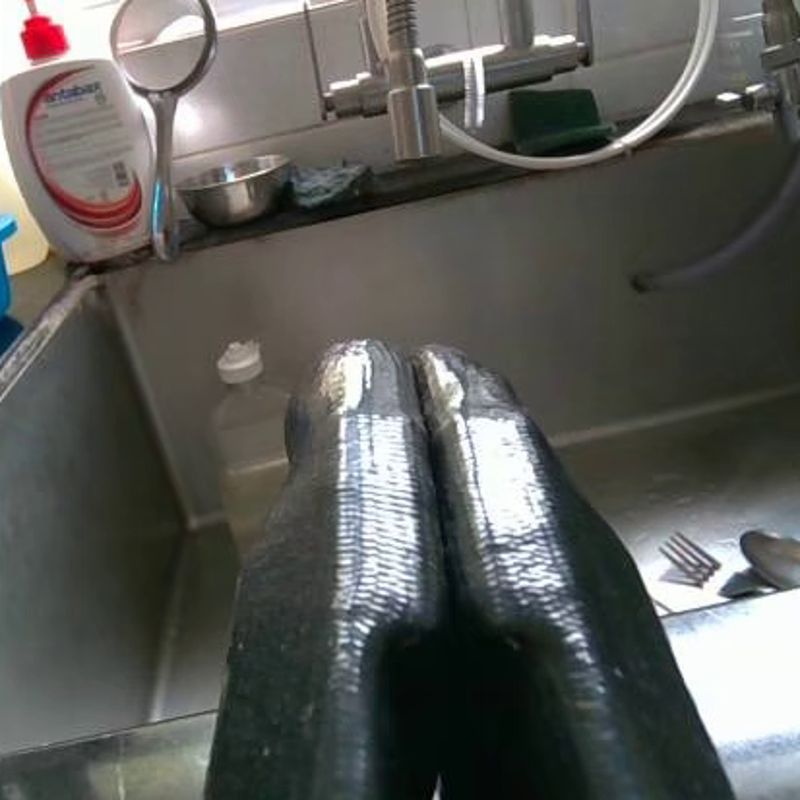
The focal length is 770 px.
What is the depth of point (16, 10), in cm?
51.0
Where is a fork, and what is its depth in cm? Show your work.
Position in the image: (688, 558)
Opposite edges: (666, 542), (708, 579)
Size in the image = sqrt((708 - 666)^2 + (579 - 542)^2) = 56 px
Real size: about 3.5 cm
Depth = focal length * real size / size in the image = 770 * 3.5 / 56 = 48.1 cm
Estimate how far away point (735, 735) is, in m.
0.126
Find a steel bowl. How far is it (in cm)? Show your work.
Position in the image: (237, 192)
Opposite edges: (188, 209), (289, 175)
Size in the image = sqrt((289 - 188)^2 + (209 - 175)^2) = 107 px
Real size: about 7.6 cm
Depth = focal length * real size / size in the image = 770 * 7.6 / 107 = 54.7 cm
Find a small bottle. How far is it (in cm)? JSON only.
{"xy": [250, 415], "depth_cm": 51.6}
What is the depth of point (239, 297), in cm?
56.4
